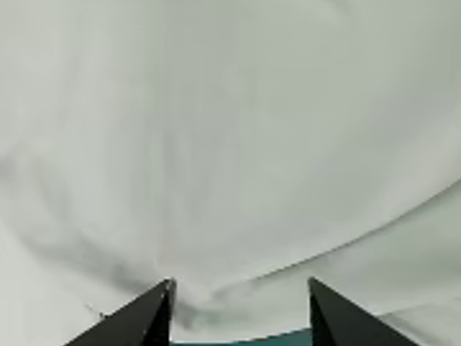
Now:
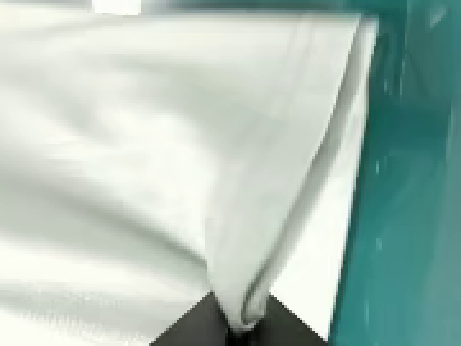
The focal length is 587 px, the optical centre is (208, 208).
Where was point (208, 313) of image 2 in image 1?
on the gripper
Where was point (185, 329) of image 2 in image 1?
on the gripper
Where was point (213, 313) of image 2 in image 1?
on the gripper
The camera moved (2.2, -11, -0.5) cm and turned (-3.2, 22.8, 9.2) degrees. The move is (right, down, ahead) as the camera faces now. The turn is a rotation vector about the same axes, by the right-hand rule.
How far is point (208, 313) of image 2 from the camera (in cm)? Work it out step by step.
Match in image 1: it moves with the camera, so can't triangulate
Depth by eye ≈ 14.0 cm
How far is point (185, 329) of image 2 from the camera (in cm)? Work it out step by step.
Match in image 1: it moves with the camera, so can't triangulate
Depth by eye ≈ 13.1 cm
